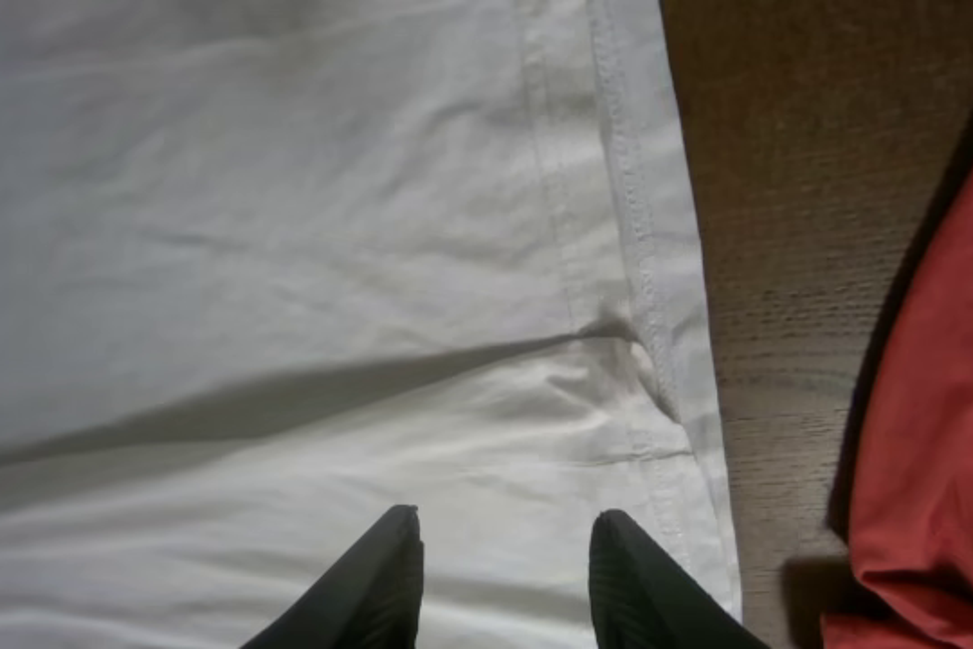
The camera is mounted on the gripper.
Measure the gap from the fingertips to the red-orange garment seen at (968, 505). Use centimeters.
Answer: About 18 centimeters
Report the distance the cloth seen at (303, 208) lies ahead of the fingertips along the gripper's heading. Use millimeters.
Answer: About 129 millimeters
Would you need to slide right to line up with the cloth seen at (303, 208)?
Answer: No
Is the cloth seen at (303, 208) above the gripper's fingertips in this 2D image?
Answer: Yes
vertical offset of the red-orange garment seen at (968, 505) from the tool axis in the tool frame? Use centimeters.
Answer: Down by 6 centimeters
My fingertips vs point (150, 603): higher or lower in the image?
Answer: Higher
